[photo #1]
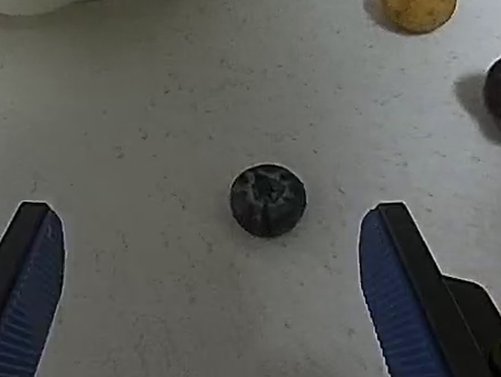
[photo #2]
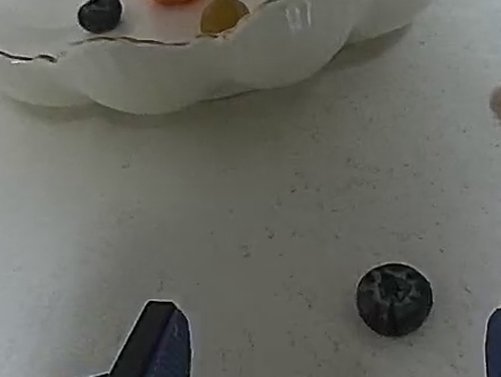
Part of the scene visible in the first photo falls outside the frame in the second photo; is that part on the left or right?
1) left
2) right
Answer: 2)
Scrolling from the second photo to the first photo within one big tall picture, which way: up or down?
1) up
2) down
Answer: 2)
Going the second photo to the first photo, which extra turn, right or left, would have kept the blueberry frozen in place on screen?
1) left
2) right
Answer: 1)
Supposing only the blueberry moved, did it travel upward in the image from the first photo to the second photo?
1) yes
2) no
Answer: 2)
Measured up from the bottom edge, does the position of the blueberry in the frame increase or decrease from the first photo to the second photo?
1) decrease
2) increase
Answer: 1)
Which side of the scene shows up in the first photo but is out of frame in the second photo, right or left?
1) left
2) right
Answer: 2)
